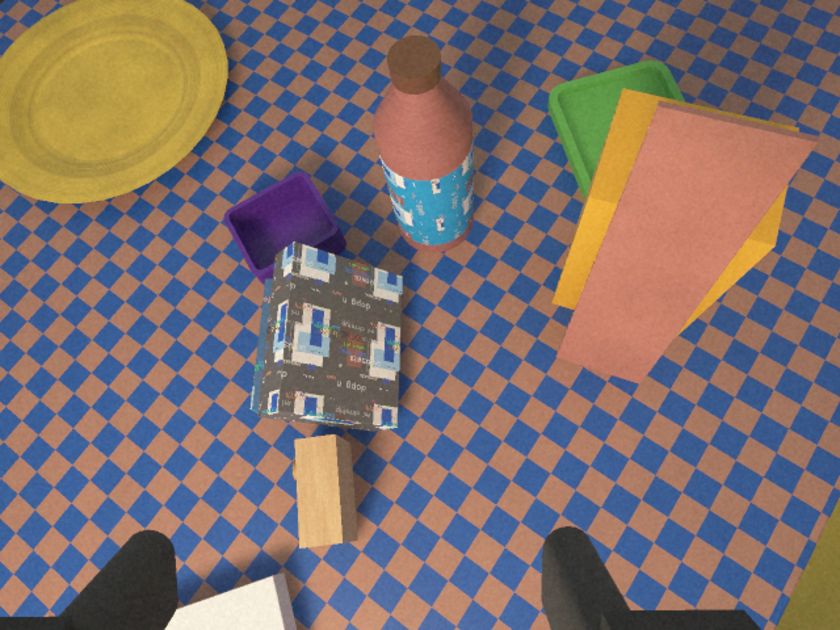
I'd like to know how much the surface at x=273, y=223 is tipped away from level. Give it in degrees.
About 0°

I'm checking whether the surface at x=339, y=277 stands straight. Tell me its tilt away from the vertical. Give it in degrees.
About 46°

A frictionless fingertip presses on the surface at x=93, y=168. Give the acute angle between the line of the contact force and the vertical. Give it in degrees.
About 17°

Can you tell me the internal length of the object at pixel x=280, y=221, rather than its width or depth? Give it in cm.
About 7.0 centimetres

